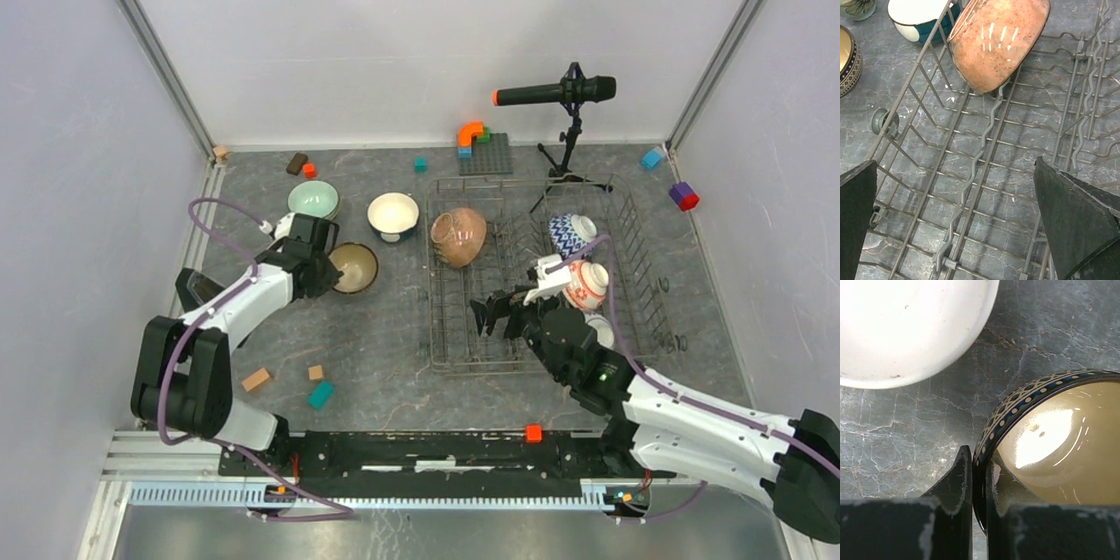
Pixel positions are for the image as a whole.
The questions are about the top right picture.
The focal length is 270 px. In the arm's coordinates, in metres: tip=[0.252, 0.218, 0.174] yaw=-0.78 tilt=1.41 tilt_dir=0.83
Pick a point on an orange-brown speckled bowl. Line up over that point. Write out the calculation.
Orange-brown speckled bowl: pixel (998, 33)
Going straight down, the gripper lands at: (995, 225)
Error right in the picture ≈ 0.029 m
Error up in the picture ≈ 0.155 m
Picture right, in the arm's axes = (cos(yaw), sin(yaw)) = (cos(-0.78), sin(-0.78)) = (0.711, -0.703)
Picture up, in the arm's axes = (-sin(yaw), cos(yaw)) = (0.703, 0.711)
Move = error right × picture right + error up × picture up = 0.029 × (0.711, -0.703) + 0.155 × (0.703, 0.711) = (0.130, 0.090) m
Target = tip + move = (0.252, 0.218) + (0.130, 0.090) = (0.382, 0.308) m
Distance to move = √(0.130² + 0.090²) = 0.158 m
Lined up already (within 0.02 m)? 0.158 ≥ 0.02, so no
